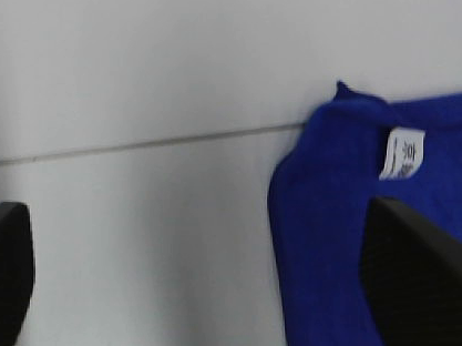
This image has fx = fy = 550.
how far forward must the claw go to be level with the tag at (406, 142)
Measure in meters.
Approx. 0.191 meters.
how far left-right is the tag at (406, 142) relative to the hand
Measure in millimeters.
Right by 127 millimeters.
